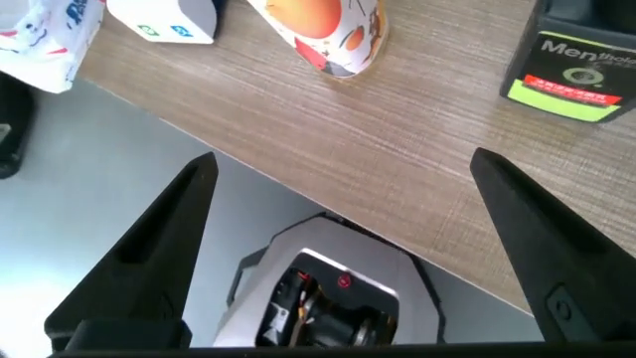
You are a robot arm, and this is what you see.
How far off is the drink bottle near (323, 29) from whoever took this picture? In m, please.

0.196m.

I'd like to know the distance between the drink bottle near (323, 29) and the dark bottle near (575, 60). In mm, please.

132mm or so.

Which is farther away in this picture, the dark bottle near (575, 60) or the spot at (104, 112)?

The spot at (104, 112), by depth.

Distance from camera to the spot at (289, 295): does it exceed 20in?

Yes.

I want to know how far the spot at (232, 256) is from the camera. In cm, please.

Around 109.0cm.

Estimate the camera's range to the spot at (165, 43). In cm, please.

Roughly 35.2cm from the viewpoint.

